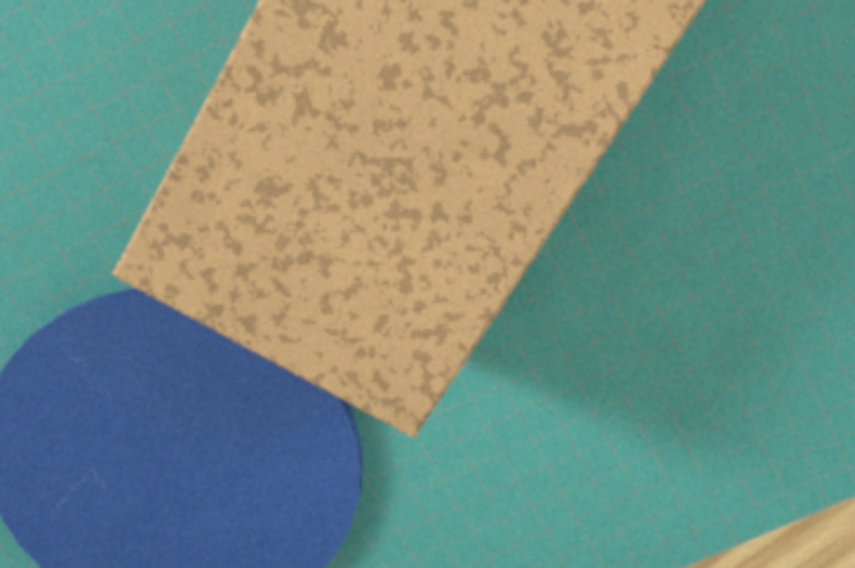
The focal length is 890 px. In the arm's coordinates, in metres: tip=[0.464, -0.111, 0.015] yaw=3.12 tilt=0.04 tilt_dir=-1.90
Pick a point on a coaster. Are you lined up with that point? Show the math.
Coaster: pixel (167, 463)
Spot straight below the gripper: (473, 237)
Gap right in the picture ≈ -0.076 m
Gap up in the picture ≈ -0.068 m
Picture right, in the arm's axes = (cos(yaw), sin(yaw)) = (cos(3.12), sin(3.12)) = (-1.000, 0.022)
Picture up, in the arm's axes = (-sin(yaw), cos(yaw)) = (-0.022, -1.000)
Move = gap right × picture right + gap up × picture up = -0.076 × (-1.000, 0.022) + (-0.068) × (-0.022, -1.000) = (0.077, 0.066) m
Target = tip + move = (0.464, -0.111) + (0.077, 0.066) = (0.541, -0.045) m
Distance to move = √(0.077² + 0.066²) = 0.101 m
Lined up (within 0.02 m)? 0.101 ≥ 0.02, so no
